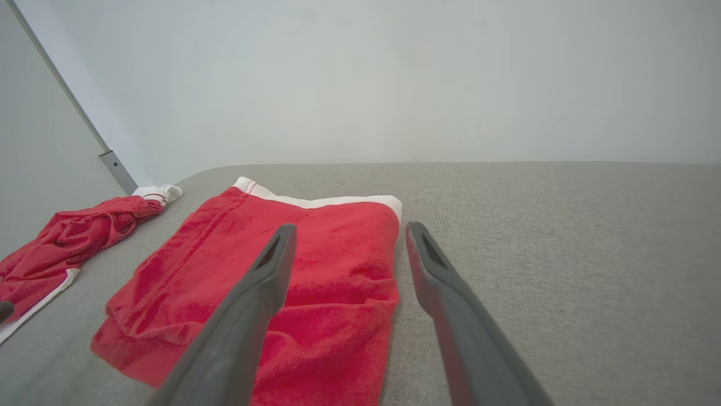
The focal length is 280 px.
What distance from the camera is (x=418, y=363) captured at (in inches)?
6.16

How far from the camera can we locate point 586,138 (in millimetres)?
426

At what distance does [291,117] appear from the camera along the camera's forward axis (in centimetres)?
62.5

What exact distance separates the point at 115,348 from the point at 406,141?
51.7cm

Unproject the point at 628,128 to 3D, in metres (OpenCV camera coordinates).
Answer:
(0.400, -0.142, 0.395)

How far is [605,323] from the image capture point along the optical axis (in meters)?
0.151

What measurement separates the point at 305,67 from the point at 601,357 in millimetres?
610

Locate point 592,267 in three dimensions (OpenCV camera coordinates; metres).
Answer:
(0.156, 0.029, 0.182)

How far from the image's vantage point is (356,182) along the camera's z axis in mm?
360

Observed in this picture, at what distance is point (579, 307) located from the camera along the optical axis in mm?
161

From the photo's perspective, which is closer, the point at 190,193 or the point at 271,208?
the point at 271,208

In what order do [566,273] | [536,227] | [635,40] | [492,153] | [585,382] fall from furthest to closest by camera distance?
[492,153], [635,40], [536,227], [566,273], [585,382]

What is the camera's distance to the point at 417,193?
0.307 m

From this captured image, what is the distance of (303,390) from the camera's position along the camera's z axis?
0.129m

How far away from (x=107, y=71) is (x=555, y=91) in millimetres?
1147

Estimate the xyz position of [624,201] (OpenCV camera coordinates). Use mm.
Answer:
(225, -19, 229)

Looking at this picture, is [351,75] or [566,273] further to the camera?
[351,75]

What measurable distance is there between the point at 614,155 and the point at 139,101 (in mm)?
1157

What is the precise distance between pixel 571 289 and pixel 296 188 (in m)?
0.316

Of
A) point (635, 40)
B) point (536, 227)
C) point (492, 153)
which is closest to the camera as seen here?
point (536, 227)

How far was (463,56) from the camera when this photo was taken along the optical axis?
435 millimetres

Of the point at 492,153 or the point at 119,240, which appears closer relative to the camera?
the point at 119,240

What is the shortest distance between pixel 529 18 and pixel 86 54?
116.4 centimetres
